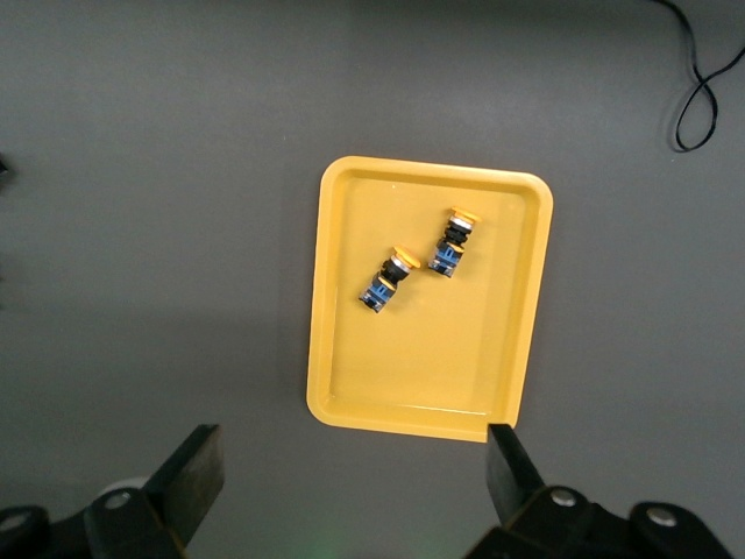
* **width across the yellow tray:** 26.3 cm
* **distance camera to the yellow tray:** 57.9 cm
